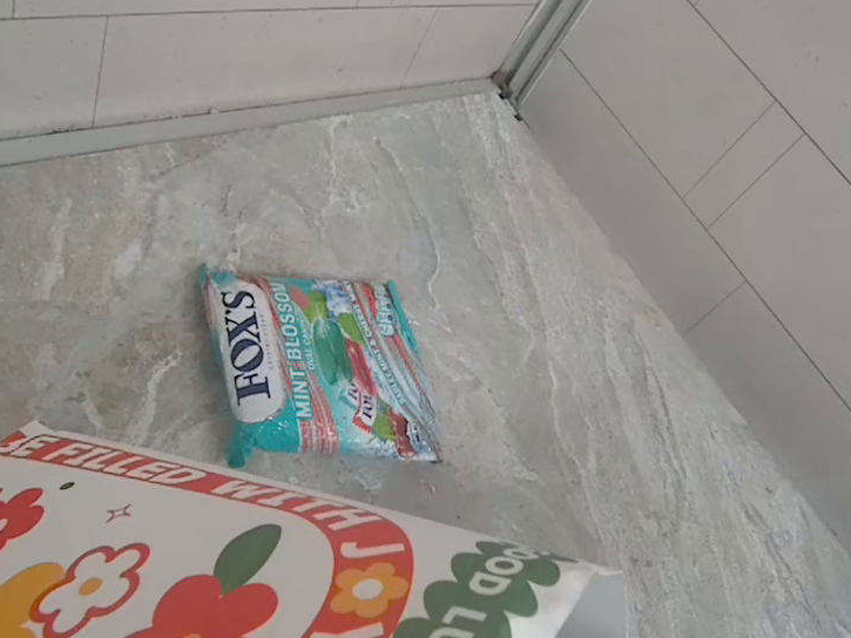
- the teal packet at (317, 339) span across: 141 mm
